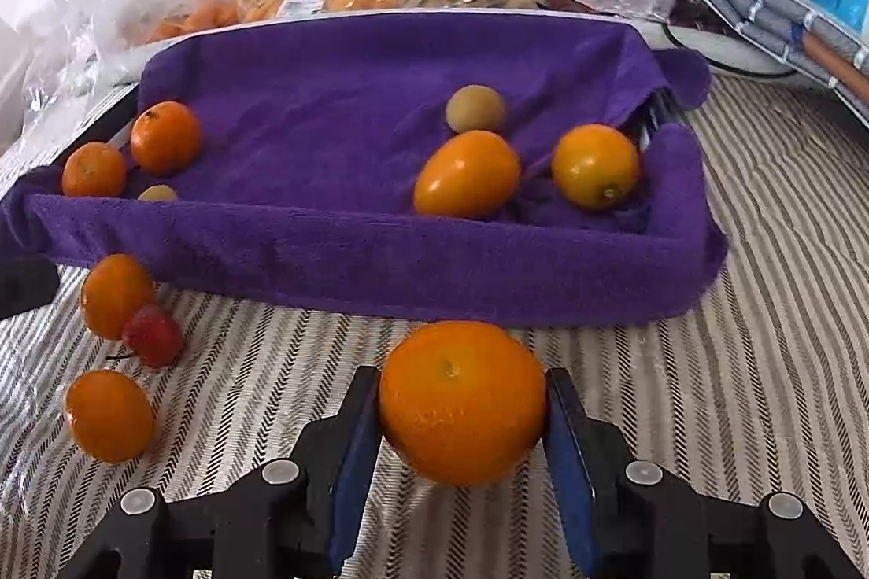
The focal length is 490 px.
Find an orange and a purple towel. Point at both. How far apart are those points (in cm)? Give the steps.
Orange: pixel (463, 403), depth ≈ 10.0 cm
Purple towel: pixel (359, 265), depth ≈ 15.4 cm
Offset across the image ≈ 4.4 cm
Depth offset = 15.4 − 10.0 = 5.4 cm
Distance = √(offset across the image² + depth offset²) = √(4.4² + 5.4²) = 7.0 cm
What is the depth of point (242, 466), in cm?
12.9
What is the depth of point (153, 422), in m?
0.135
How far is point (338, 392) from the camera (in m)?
0.147
